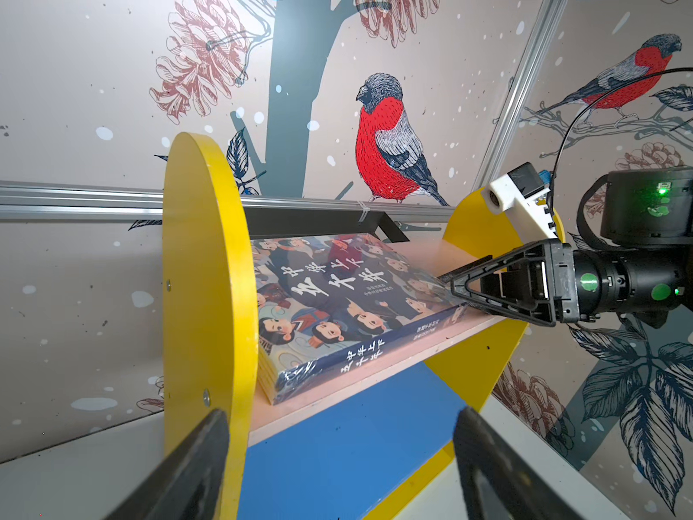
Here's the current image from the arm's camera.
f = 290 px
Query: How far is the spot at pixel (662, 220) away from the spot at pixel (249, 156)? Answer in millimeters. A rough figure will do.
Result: Around 510 mm.
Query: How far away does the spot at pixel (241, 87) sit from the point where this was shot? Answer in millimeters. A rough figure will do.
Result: Close to 444 mm.
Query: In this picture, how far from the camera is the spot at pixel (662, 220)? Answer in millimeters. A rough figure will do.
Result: That's 239 mm.
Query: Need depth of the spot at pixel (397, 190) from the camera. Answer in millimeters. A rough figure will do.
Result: The spot at pixel (397, 190) sits about 728 mm away.
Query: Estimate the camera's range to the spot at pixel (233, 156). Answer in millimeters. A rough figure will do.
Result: Depth: 478 mm.
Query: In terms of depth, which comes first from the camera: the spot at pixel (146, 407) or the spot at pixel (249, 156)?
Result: Should be the spot at pixel (249, 156).
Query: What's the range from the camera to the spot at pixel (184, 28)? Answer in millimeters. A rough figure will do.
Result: Roughly 375 mm.
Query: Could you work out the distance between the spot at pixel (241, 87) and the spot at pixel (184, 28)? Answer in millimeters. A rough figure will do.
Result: About 94 mm.
